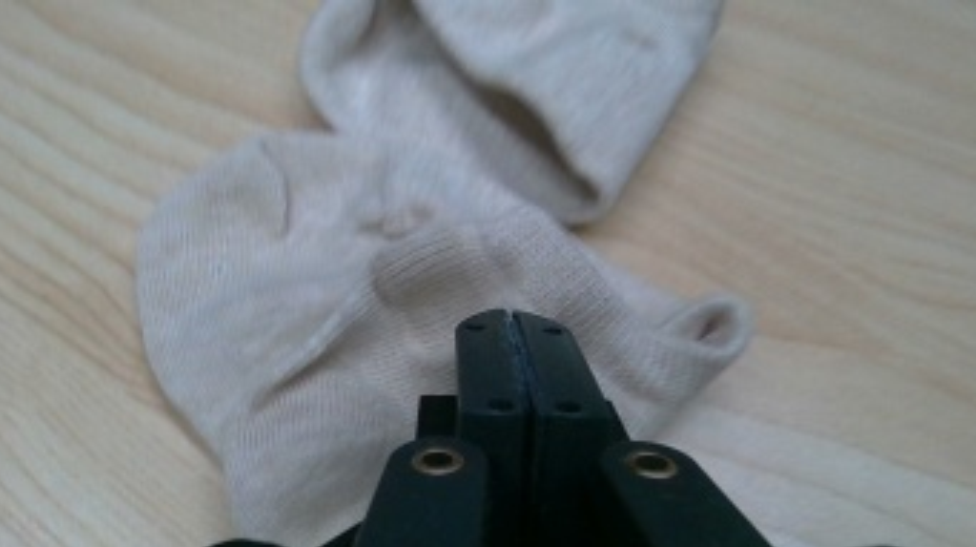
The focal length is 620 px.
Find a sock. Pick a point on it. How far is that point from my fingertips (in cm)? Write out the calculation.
Where the fingertips would meet: pixel (506, 379), depth ≈ 11.2 cm
Sock: pixel (536, 84), depth ≈ 12.8 cm
Ahead = object depth - fingertip depth = 12.8 - 11.2 = 1.6 cm
Right of the fingertips ≈ 0.8 cm
Down from the fingertips ≈ -6.0 cm
Straight-line distance = sqrt(ahead^2 + right^2 + down^2) = sqrt(1.6^2 + 0.8^2 + (-6.0)^2) = 6.3 cm
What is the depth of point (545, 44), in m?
0.137
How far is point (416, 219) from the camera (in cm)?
11.7
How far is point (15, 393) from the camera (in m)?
0.114
